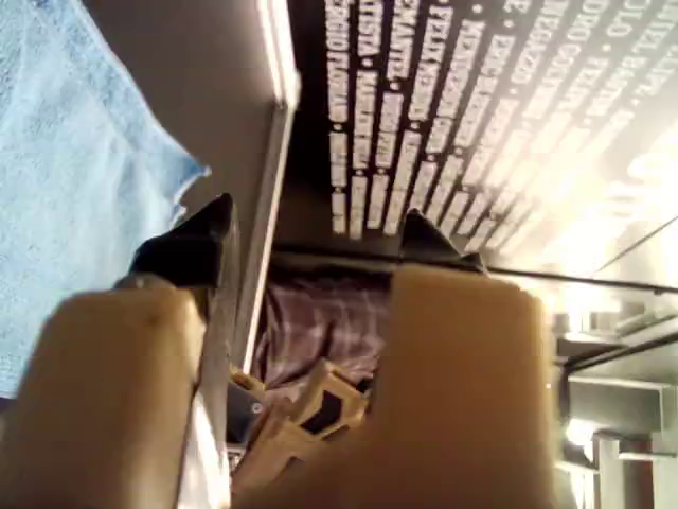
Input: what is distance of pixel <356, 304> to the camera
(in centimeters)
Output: 136.4
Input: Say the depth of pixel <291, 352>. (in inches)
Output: 51.1
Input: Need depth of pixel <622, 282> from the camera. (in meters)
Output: 1.506
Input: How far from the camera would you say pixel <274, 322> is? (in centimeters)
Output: 131.0
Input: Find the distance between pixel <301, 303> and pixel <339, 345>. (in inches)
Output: 5.3
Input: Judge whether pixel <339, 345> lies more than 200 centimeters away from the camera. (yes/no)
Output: No.
